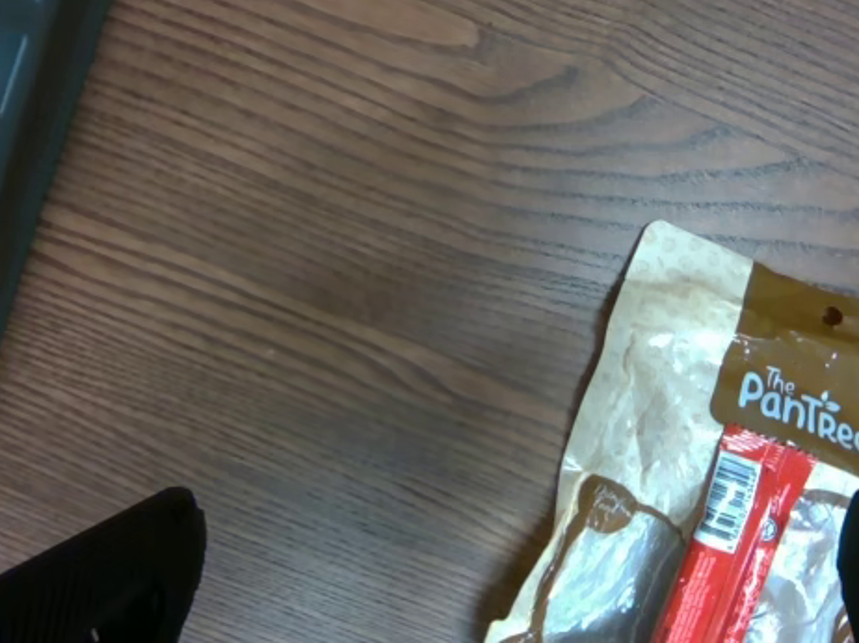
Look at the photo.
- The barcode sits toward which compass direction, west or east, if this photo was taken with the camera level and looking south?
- West
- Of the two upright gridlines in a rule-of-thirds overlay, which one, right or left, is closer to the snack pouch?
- Right
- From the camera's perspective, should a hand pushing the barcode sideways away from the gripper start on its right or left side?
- Left
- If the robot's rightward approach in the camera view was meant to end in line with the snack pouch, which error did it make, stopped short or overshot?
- Stopped short
